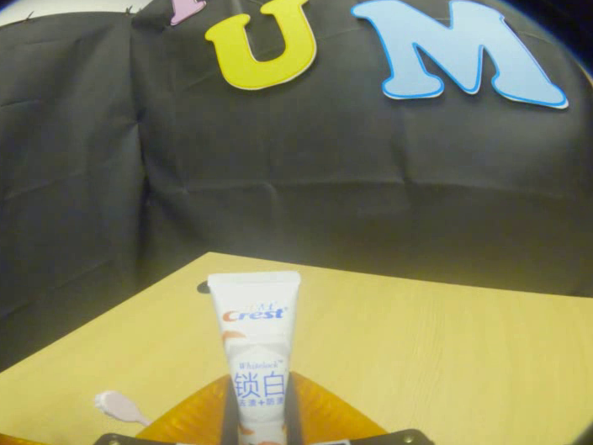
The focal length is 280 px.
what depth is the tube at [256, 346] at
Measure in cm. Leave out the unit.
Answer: 11.3
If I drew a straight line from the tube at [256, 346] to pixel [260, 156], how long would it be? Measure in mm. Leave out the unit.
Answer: 560
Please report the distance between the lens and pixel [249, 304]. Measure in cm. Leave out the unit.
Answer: 11.8
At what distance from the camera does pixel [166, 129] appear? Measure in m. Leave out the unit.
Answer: 0.737
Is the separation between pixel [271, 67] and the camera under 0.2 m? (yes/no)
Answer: No.
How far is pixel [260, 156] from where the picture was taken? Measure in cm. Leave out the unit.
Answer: 61.5
